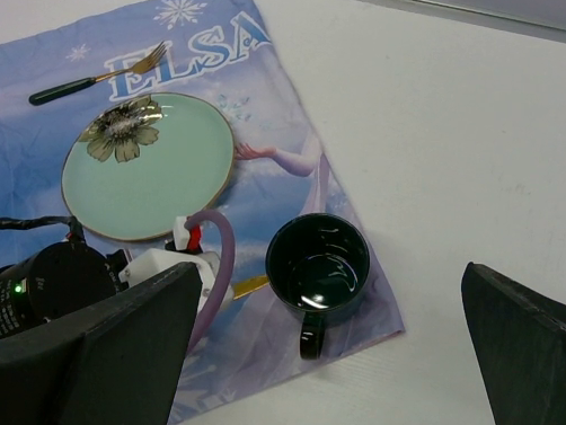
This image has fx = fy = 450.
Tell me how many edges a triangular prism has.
A triangular prism has nine edges.
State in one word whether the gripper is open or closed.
Open
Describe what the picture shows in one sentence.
A light green plate with a flower design, a fork with a dark handle and a dark mug sit on a blue and purple Elsa-themed cloth on a white table, with part of another robotic device at the left and dark gripper fingers at the bottom edge.
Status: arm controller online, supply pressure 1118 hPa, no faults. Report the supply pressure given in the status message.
The supply pressure is 1118 hPa.
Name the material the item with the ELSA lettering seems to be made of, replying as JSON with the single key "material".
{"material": "fabric"}
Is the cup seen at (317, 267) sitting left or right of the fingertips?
left
